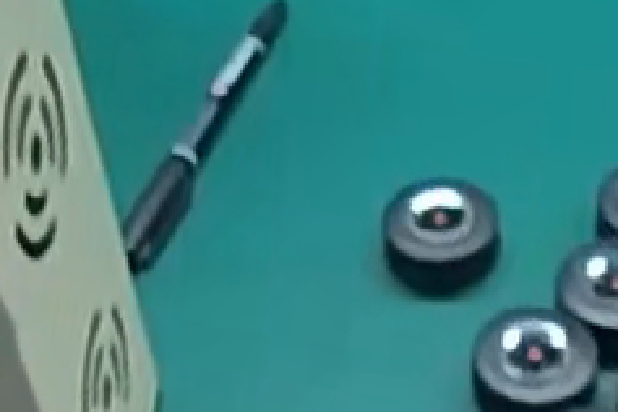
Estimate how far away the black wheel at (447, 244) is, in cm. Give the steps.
Endpoints: (381, 238), (500, 238)
Actual size: about 3.9 cm
Apparent size = 500 - 381 = 119 px
Focal length: about 1680 px
Depth = focal length * actual size / apparent size = 1680 * 3.9 / 119 = 55.1 cm
